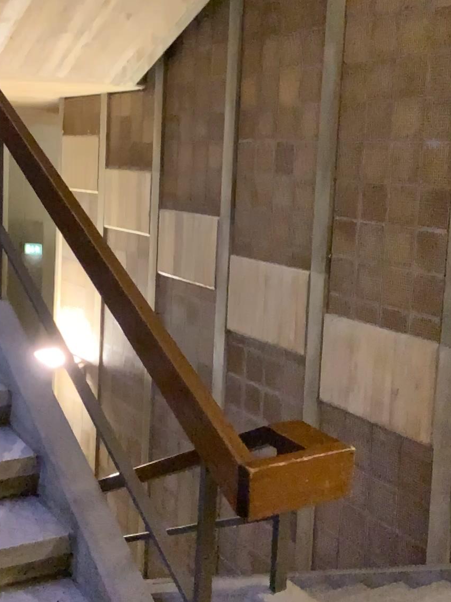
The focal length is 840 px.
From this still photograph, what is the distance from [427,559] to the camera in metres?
4.87

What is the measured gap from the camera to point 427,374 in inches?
197

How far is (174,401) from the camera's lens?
219cm

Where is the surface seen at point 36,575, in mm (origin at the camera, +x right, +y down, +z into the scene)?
(-603, 872, 2757)

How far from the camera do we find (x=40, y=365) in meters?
3.08

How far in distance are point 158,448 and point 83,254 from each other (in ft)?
2.58

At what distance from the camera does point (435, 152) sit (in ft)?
15.5

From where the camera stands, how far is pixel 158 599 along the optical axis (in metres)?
2.33

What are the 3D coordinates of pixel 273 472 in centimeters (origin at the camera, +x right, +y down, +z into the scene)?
(11, 40, 199)

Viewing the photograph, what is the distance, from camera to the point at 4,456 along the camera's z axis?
9.69 ft

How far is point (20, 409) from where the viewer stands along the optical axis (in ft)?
10.6

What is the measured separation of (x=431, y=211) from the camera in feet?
15.7

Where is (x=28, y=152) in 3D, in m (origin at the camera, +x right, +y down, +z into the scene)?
(-0.74, -0.56, 3.14)
